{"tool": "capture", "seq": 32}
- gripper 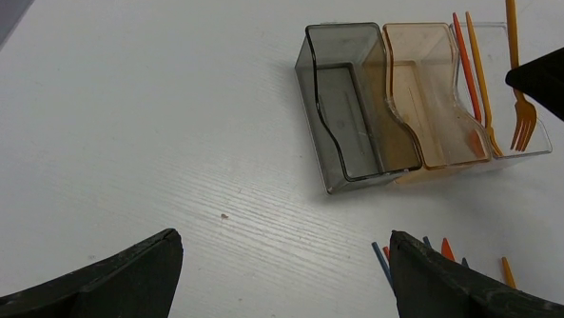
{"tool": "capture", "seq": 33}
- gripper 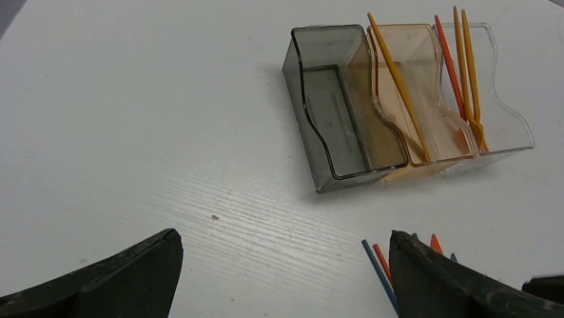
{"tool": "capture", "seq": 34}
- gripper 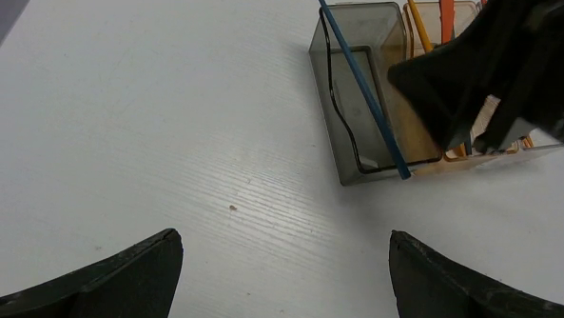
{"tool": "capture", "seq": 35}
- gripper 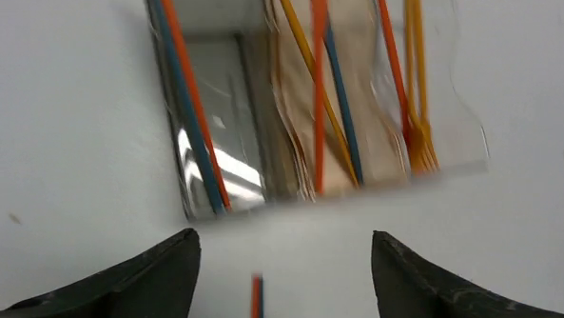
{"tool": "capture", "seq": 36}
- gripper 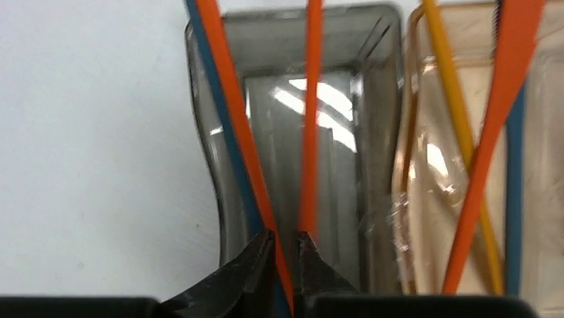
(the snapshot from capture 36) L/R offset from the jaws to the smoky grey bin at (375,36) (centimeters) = 3.7 right
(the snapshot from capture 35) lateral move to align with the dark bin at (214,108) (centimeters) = 6.4 left
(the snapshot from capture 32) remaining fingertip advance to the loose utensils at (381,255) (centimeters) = 11.7
